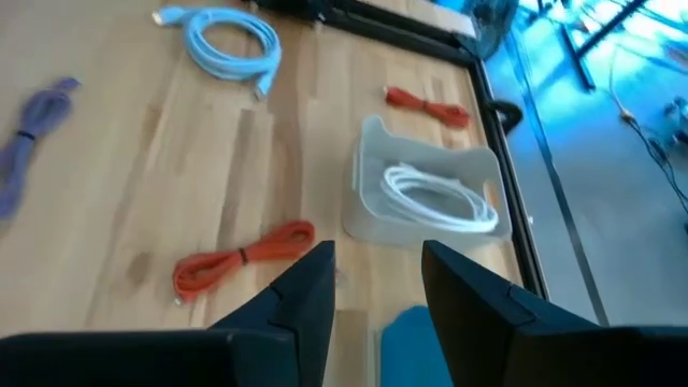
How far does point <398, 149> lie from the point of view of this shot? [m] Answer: Maybe 0.476m.
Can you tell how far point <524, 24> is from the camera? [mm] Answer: Roughly 2860mm.
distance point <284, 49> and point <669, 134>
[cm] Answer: Approximately 349.8cm.
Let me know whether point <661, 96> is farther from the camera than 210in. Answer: No
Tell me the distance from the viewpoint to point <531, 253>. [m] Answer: It's 0.494m away.
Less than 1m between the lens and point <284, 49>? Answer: Yes
